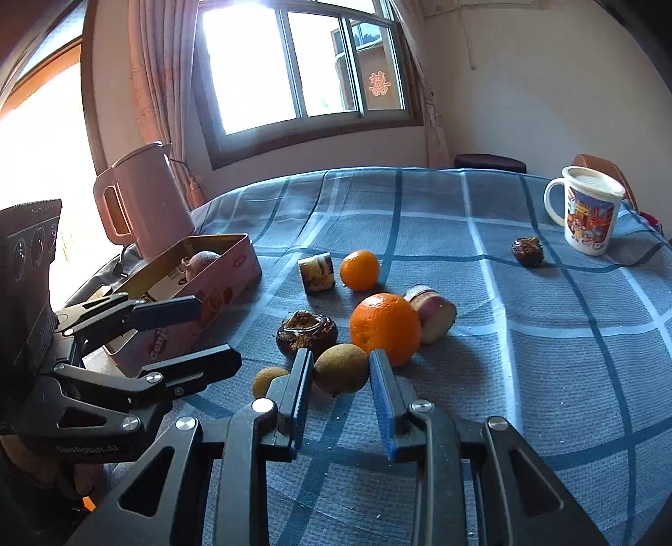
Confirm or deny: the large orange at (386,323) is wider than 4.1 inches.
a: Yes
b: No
b
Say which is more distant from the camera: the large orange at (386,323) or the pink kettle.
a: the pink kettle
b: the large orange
a
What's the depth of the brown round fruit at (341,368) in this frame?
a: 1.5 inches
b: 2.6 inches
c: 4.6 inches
c
